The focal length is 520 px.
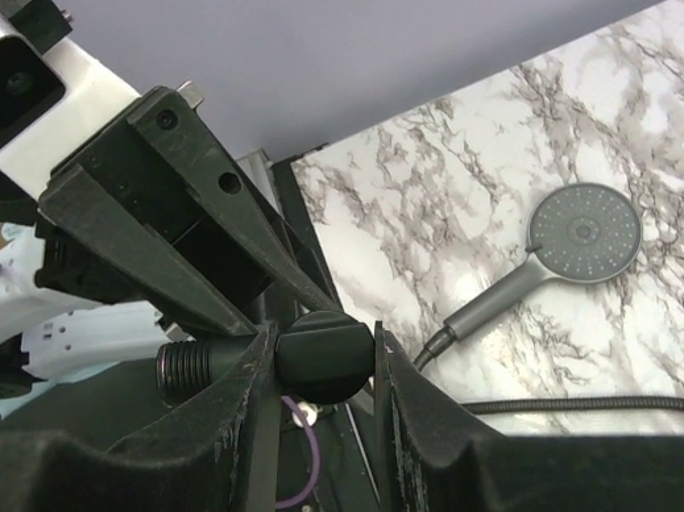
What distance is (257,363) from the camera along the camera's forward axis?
0.111 m

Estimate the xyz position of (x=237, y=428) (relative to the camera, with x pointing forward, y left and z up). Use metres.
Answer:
(0.080, 0.016, -0.027)

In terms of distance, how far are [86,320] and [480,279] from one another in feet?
1.383

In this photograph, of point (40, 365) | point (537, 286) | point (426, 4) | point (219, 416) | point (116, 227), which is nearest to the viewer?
point (219, 416)

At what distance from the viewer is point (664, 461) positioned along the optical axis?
1.25 inches

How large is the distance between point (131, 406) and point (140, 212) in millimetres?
511

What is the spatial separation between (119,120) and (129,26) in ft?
1.314

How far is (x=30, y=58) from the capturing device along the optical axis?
177mm

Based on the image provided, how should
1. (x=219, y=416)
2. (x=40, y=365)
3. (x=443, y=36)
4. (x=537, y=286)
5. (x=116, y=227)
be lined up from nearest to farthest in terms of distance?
(x=219, y=416) < (x=116, y=227) < (x=40, y=365) < (x=537, y=286) < (x=443, y=36)

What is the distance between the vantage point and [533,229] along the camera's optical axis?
0.585m

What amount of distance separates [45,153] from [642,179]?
24.50 inches

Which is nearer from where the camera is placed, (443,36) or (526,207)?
(526,207)

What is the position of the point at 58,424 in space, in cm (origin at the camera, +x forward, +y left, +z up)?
(65.9, 36.3, -21.7)

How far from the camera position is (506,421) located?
1.760 ft

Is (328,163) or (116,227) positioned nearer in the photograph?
(116,227)

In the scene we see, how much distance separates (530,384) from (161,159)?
0.468 meters

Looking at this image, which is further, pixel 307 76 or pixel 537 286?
pixel 307 76

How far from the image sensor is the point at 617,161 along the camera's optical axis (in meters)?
0.621

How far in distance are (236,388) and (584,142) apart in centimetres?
65.5

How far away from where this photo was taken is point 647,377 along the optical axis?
52.0 cm

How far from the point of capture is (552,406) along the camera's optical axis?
0.529 m

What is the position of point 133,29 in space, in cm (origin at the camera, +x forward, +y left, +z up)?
(53.5, 21.3, 23.2)

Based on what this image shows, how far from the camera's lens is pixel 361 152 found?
2.352 feet
